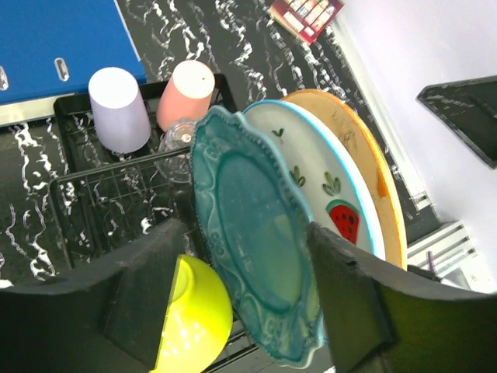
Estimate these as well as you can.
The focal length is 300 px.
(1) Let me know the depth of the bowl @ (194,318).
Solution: 23.2 centimetres
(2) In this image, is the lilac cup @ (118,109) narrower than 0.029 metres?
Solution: no
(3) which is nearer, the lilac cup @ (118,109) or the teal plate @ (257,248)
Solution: the teal plate
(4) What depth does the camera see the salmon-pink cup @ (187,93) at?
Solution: 42.8 centimetres
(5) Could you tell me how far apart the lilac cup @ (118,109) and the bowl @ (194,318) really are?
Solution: 29.2 centimetres
